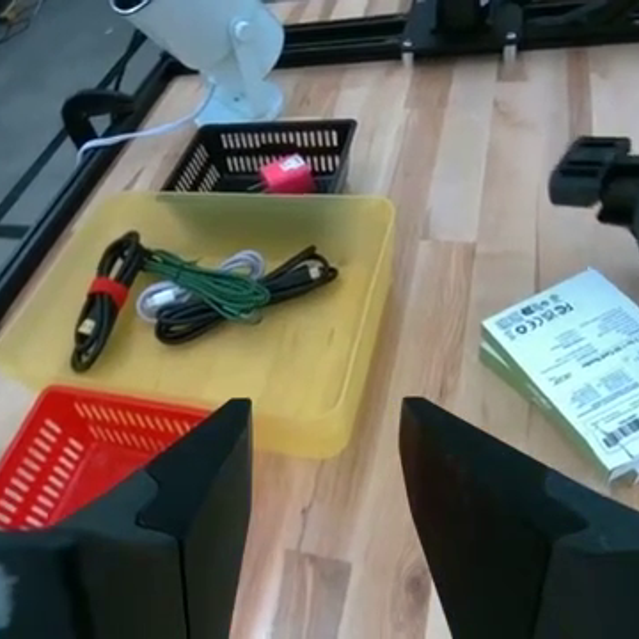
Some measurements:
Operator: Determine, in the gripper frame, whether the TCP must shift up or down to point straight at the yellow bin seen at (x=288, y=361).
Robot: To aim directly at the yellow bin seen at (x=288, y=361), the end effector must shift, in its own frame, down.
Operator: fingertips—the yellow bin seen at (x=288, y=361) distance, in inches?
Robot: Looks like 12.3 in.
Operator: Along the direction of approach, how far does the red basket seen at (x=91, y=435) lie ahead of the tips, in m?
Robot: Roughly 0.255 m.
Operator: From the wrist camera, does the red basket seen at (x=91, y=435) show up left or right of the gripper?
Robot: Left, I think.
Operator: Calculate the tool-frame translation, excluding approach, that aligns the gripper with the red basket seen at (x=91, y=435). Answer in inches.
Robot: It's 5.6 in to the left and 6.1 in down in the gripper's frame.
